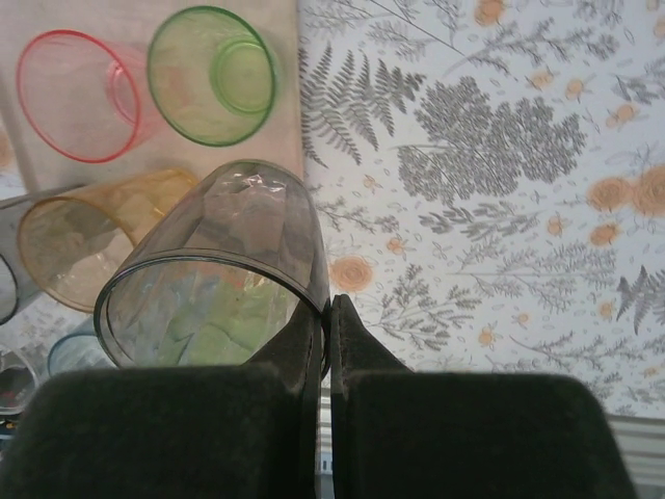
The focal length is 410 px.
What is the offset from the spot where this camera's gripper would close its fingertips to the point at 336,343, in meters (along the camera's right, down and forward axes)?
(0.002, 0.003, -0.055)

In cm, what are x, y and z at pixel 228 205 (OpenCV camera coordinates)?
(-3.9, -1.5, 14.9)

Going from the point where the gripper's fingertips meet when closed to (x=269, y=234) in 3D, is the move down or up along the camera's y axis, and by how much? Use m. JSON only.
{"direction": "up", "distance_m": 0.024}

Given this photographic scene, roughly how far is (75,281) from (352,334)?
25.5 centimetres

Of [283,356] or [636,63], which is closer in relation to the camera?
[283,356]

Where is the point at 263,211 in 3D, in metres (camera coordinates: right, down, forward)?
(-0.027, -0.014, 0.153)

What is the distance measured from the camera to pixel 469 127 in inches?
13.53

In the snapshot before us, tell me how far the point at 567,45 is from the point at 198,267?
0.323 metres

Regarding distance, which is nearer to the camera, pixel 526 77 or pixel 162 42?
pixel 162 42

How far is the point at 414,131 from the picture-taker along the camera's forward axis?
1.145 feet

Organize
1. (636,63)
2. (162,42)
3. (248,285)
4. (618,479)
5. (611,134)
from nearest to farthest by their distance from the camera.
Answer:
(618,479) < (248,285) < (162,42) < (636,63) < (611,134)

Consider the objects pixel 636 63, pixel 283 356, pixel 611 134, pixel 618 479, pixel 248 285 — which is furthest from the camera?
pixel 611 134

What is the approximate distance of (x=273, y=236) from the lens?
0.141 metres

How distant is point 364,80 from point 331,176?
8.5 centimetres

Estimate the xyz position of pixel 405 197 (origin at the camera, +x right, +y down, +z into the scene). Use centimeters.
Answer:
(6.5, -4.6, 37.2)

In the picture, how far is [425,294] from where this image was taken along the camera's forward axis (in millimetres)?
410

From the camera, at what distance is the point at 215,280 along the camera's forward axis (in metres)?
0.174

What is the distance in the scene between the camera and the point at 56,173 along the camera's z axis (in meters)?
0.387

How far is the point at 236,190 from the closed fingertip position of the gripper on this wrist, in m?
0.057

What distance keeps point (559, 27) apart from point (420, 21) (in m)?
0.106

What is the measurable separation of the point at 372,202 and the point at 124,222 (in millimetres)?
209

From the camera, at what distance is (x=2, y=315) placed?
284 millimetres

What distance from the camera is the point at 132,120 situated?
0.362m

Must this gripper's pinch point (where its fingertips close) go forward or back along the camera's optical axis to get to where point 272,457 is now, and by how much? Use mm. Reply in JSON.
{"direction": "back", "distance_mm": 107}

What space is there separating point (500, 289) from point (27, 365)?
1.792ft

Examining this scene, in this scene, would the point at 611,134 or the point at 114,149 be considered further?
the point at 114,149

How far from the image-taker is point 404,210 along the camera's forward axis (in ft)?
1.238
